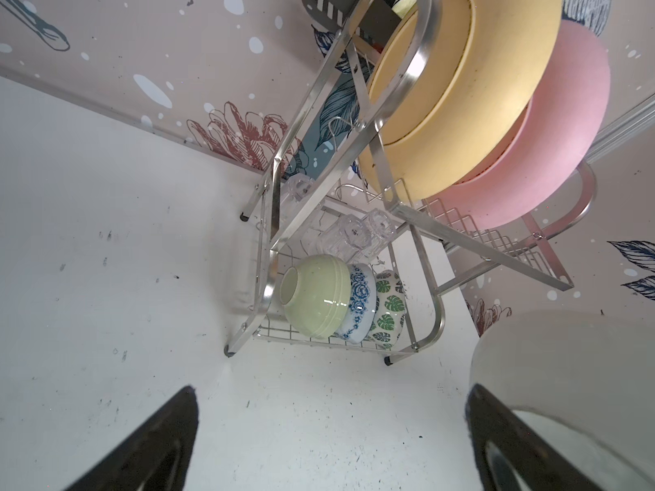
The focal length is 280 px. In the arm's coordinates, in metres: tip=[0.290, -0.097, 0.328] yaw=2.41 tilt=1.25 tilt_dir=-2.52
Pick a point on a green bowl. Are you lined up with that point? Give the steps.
Green bowl: at (314, 298)
Spot straight below the gripper: (160, 468)
Offset right in the picture: about 0.102 m
Offset up in the picture: about 0.159 m
Picture right, in the arm's axes = (cos(yaw), sin(yaw)) = (cos(2.41), sin(2.41)) = (-0.744, 0.668)
Picture up, in the arm's axes = (-sin(yaw), cos(yaw)) = (-0.668, -0.744)
Move = offset right * picture right + offset up * picture up = 0.102 * (-0.744, 0.668) + 0.159 * (-0.668, -0.744) = (-0.182, -0.050) m
Goal = tip + move = (0.290, -0.097) + (-0.182, -0.050) = (0.108, -0.147) m
Length of the move = sqrt((-0.182)^2 + (-0.050)^2) = 0.189 m
Lined up (within 0.02 m)? 0.189 >= 0.02, so no
